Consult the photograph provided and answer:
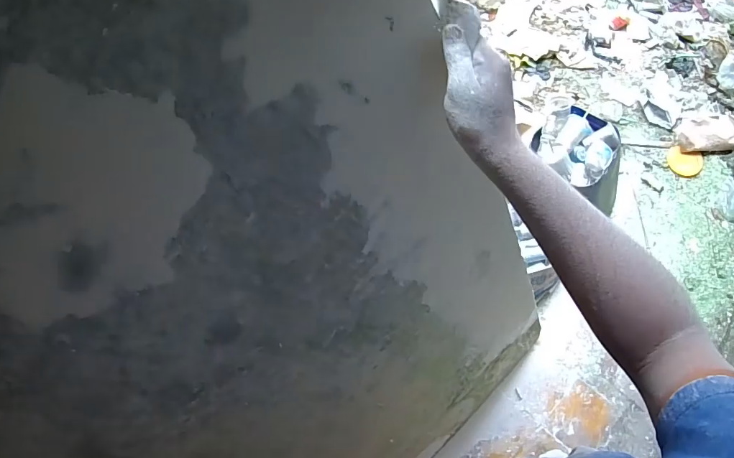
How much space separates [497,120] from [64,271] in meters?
0.342

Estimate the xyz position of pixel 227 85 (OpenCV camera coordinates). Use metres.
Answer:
(-0.093, -0.098, 0.276)

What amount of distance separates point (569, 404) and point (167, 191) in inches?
55.12

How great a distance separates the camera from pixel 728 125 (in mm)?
1368

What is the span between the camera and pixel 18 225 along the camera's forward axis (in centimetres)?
21.5

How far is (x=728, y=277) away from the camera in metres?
1.189

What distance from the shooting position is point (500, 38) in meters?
2.064

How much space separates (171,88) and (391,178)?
9.66 inches

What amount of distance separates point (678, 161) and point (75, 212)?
191.8 centimetres

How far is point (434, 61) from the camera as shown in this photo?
39.0 centimetres

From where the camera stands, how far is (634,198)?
4.848 feet

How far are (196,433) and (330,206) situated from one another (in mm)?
299

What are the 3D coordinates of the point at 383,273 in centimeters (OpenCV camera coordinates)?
(1.9, 5.3, 52.5)

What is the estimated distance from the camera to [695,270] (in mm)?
1261

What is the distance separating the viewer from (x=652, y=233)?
140.2 cm

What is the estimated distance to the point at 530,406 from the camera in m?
1.326

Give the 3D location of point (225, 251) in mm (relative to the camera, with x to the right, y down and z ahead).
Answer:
(-115, 16, 348)
